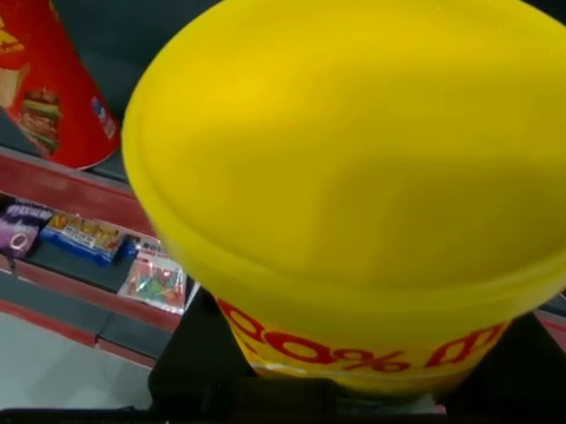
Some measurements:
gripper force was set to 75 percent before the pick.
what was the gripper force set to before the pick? 75 percent
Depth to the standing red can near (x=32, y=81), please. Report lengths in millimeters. 263
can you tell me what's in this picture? a big yellow container with a lid and red lettering is up close to the camera, with a red can and small colorful snack packets on store shelves behind it.
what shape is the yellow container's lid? it's round, with a raised rim around the edge.
